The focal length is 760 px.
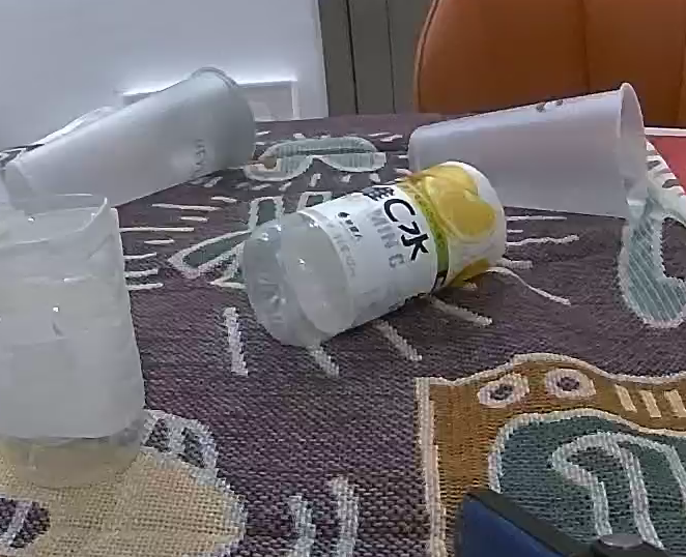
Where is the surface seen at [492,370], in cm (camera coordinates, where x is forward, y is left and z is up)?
(33.3, -6.6, -3.9)

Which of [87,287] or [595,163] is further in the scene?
[595,163]

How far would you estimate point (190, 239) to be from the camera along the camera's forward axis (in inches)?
19.11

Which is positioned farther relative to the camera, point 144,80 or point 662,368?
point 144,80

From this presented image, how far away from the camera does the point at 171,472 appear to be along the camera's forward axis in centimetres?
28.6

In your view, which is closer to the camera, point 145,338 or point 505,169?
point 145,338

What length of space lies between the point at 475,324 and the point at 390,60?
5.283 ft

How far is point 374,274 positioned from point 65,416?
155 mm

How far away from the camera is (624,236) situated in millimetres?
433

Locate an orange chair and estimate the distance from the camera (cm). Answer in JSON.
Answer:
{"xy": [592, 45], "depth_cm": 94.8}

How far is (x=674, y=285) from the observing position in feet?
1.225

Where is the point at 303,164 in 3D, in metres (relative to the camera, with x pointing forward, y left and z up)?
(0.612, 0.031, 0.091)

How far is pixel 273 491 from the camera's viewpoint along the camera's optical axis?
0.900 ft

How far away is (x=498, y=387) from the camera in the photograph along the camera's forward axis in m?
0.319

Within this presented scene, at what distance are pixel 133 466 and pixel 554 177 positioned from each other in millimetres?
313

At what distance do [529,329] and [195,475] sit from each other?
16.7 cm

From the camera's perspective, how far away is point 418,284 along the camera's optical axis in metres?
0.371

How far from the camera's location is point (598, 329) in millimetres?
360
